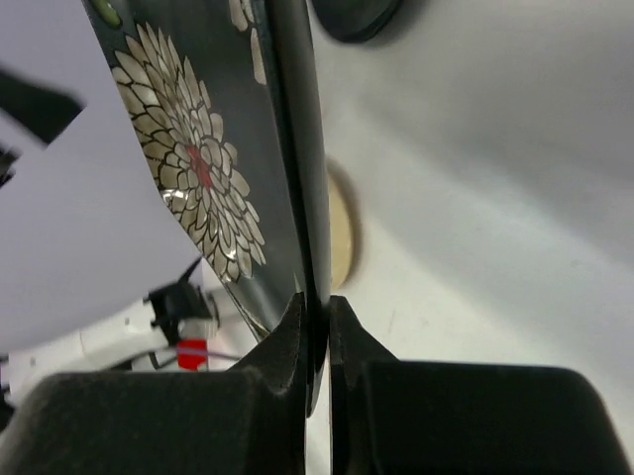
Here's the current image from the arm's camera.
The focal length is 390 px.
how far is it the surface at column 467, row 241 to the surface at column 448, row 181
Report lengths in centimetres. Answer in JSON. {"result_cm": 4.7}
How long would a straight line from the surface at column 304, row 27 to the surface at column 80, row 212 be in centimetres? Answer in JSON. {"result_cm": 77.9}
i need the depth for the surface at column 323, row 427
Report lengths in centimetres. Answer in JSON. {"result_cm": 55.0}
